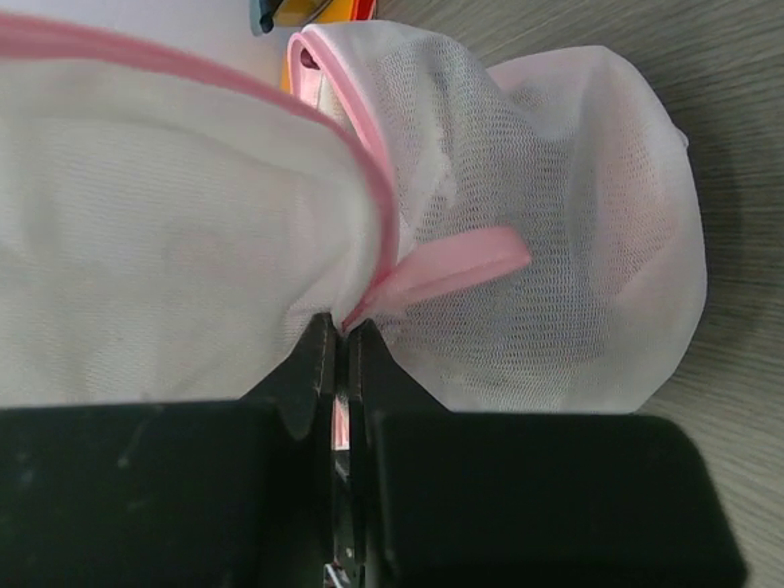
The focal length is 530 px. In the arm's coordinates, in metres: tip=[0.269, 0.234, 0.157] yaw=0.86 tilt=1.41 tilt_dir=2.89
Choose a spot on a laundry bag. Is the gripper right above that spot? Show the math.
Laundry bag: at (556, 145)
Spot straight below the gripper: (698, 342)
Gap right in the picture: about 0.015 m, ignoring height (the point only appears left of the landing spot because of the viewpoint)
Gap up in the picture: about 0.061 m
Picture right, in the arm's axes = (cos(yaw), sin(yaw)) = (cos(0.86), sin(0.86)) = (0.652, 0.758)
Picture up, in the arm's axes = (-sin(yaw), cos(yaw)) = (-0.758, 0.652)
Move = gap right * picture right + gap up * picture up = 0.015 * (0.652, 0.758) + 0.061 * (-0.758, 0.652) = (-0.036, 0.051) m
Goal = tip + move = (0.269, 0.234) + (-0.036, 0.051) = (0.233, 0.285) m
Length of the move = sqrt((-0.036)^2 + 0.051^2) = 0.062 m
Lined up (within 0.02 m)? 0.062 >= 0.02, so no
